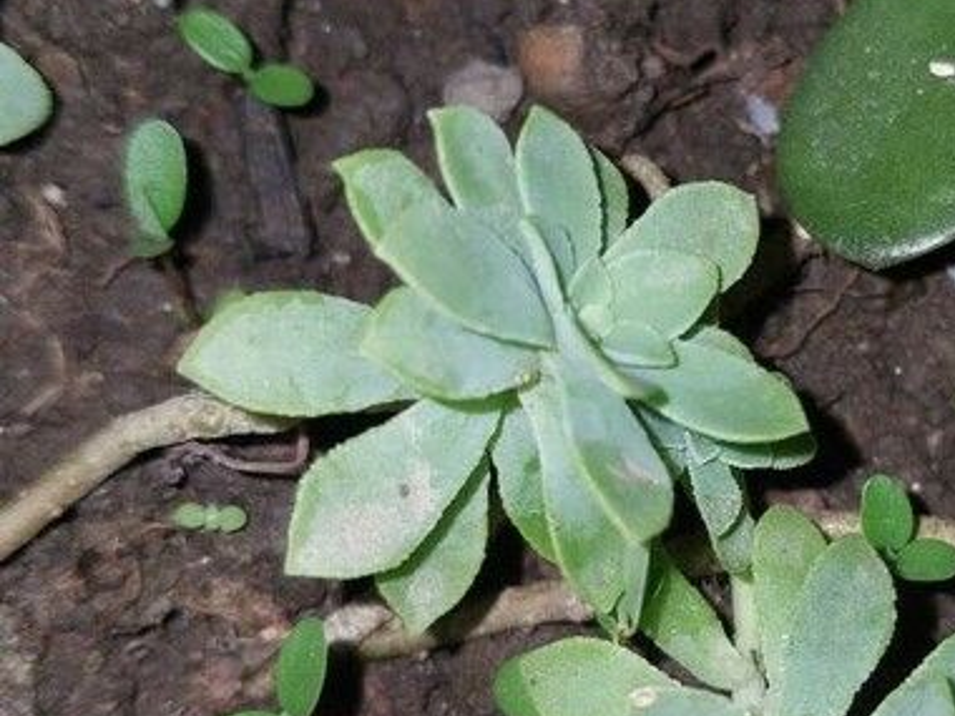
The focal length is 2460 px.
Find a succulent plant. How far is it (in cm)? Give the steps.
Location: (516, 370)
Endpoints: (194, 380), (747, 350)
Apparent size = √((747 - 194)² + (380 - 350)²) = 554 px
Real size ≈ 5.6 cm
Distance = focal length × real size / apparent size = 2460 × 5.6 / 554 = 24.9 cm
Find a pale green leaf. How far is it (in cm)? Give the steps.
Location: (290, 358)
Endpoints: (189, 345), (410, 390)
Apparent size = √((410 - 189)² + (390 - 345)²) = 226 px
Real size ≈ 2.3 cm
Distance = focal length × real size / apparent size = 2460 × 2.3 / 226 = 25.0 cm
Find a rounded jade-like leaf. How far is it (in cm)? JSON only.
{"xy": [921, 101], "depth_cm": 28.2}
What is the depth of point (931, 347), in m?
0.312
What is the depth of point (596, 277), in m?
0.250
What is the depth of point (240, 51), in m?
0.288
